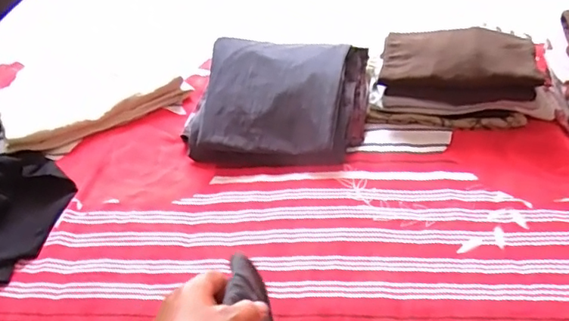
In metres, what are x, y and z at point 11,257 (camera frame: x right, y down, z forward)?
(-0.354, 0.125, 0.695)

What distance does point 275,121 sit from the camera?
816mm

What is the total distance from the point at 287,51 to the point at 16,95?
55.1 cm

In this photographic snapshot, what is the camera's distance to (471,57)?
0.812 meters

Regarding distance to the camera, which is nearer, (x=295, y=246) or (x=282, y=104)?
(x=295, y=246)

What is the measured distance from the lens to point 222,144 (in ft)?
2.656

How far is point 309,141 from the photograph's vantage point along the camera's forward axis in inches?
30.93

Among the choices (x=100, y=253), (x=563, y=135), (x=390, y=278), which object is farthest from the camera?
(x=563, y=135)

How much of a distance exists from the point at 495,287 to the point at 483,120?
33.7cm

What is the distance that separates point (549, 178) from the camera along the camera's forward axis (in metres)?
0.725

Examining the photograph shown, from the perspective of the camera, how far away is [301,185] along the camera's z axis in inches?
29.94

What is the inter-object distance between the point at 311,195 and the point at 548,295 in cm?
30.8

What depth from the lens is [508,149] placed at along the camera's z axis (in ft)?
2.554

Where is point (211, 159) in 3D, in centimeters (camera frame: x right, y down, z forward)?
(-11.1, -0.2, 81.2)

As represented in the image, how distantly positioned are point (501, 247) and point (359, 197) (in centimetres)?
18.5

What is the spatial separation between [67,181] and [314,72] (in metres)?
0.410

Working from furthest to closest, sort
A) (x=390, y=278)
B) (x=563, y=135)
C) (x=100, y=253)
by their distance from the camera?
(x=563, y=135) > (x=100, y=253) > (x=390, y=278)

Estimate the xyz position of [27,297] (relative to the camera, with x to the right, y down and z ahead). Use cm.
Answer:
(-30.9, 16.4, 64.4)

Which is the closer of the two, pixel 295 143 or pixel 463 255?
pixel 463 255

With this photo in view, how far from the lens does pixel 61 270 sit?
2.211 feet

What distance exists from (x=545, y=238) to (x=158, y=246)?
1.560ft

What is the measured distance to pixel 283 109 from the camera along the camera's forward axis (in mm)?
823

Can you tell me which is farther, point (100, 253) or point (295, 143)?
point (295, 143)
